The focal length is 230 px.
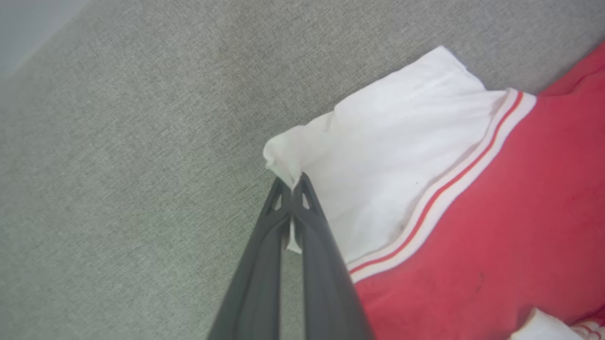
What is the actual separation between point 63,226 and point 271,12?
18.8 cm

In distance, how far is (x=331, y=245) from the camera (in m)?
0.067

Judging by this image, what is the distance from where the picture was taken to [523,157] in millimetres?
144

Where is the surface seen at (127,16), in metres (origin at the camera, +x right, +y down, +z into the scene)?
(-0.108, -0.091, 0.136)

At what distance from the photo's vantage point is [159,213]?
140 mm

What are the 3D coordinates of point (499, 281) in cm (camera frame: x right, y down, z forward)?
(13.2, 8.0, 14.8)

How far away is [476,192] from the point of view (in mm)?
147

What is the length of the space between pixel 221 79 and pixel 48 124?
11.7cm

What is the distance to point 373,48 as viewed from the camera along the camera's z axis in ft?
0.450

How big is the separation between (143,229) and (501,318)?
0.245m

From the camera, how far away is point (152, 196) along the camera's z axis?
139 mm

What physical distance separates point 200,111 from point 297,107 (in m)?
0.058

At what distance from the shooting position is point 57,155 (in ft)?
0.450

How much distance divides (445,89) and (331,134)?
0.249 ft

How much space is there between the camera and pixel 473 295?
0.150 metres

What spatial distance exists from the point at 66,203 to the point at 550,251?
0.323m

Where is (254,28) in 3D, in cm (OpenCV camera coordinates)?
(-2.9, -8.0, 13.6)

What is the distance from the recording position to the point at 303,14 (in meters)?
0.136
